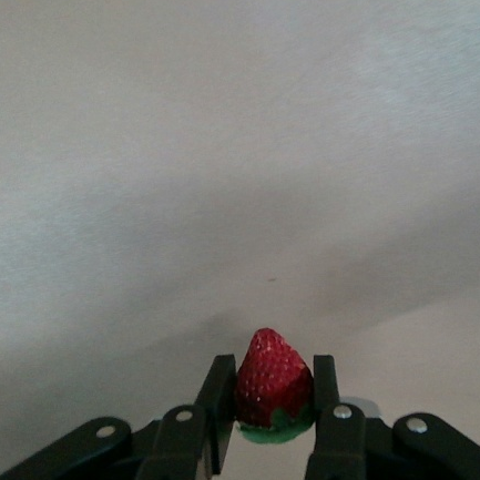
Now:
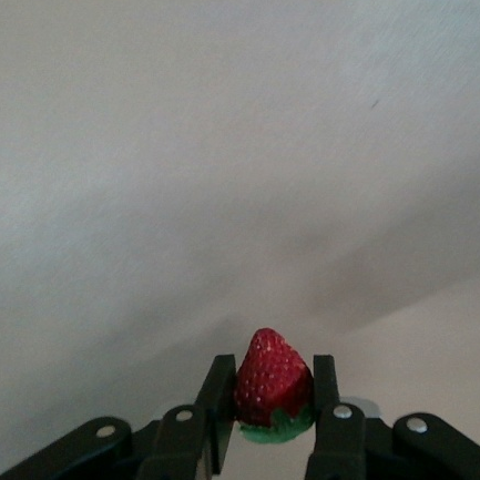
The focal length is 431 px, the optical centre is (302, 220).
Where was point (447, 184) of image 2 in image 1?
[340, 351]
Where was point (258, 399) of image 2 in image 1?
moved
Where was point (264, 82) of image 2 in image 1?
[180, 248]
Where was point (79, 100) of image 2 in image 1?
[11, 245]
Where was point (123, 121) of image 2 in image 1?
[50, 267]
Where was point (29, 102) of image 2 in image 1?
out of view
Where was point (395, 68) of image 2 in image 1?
[299, 247]
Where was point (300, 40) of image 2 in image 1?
[216, 215]
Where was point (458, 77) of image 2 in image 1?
[355, 260]
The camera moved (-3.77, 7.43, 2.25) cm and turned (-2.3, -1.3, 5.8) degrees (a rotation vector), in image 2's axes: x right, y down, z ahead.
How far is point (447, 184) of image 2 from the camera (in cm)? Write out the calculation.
In image 1: (340, 351)
Lens distortion: small
Corrected for the turn = (340, 351) rotated by (2.3, 1.3, -5.8) degrees = (361, 328)
Shift in y = 328 - 184 = 144 px
Pixels from centre = 328 - 220 = 108 px
Depth = (focal length × move down - pixels from centre × move ahead) / shift = (431 × 7.43 - 108 × 2.25) / 144 = (3202.33 - 243) / 144 = 2959.33 / 144 = 20.6 cm
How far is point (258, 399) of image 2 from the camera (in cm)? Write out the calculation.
In image 1: it moved, so can't triangulate
Depth ≈ 14.2 cm
